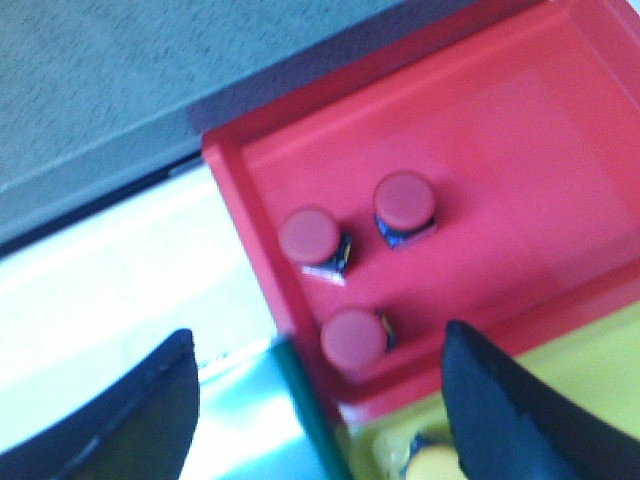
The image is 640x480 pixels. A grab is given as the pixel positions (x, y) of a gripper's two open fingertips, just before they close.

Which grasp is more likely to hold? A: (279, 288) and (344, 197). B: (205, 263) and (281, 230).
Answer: A

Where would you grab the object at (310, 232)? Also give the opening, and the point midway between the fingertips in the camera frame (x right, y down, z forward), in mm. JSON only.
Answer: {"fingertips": [[280, 272], [351, 218]], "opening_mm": 60, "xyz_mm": [0, 12, 329]}

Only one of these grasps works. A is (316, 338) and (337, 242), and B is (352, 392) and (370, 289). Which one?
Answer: B

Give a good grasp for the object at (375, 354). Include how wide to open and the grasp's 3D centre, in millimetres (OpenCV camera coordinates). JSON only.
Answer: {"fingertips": [[339, 386], [374, 295]], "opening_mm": 60, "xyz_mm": [25, 70, 309]}

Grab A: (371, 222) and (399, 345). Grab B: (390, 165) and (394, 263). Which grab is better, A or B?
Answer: B

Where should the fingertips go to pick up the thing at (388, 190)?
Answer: [[359, 211], [450, 214]]

